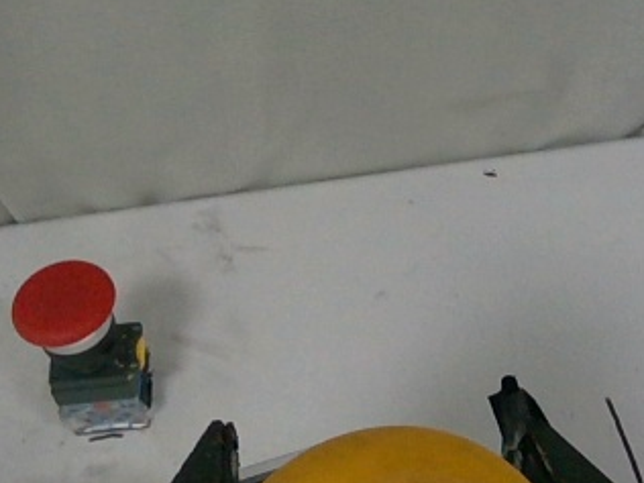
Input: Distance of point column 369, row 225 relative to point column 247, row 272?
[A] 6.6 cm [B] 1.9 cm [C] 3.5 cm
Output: A
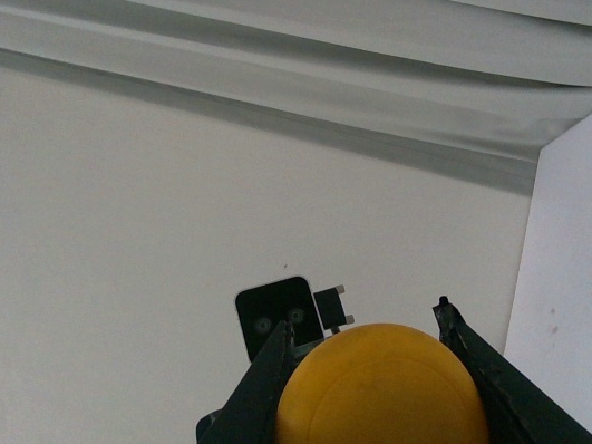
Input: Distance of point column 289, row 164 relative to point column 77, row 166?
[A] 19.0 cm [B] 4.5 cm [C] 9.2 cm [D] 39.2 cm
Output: D
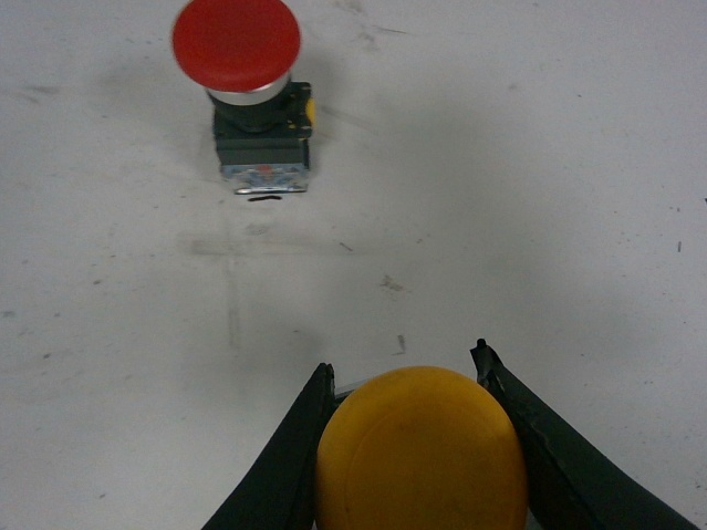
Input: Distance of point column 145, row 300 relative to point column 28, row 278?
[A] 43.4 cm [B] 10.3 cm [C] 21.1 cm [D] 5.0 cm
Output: D
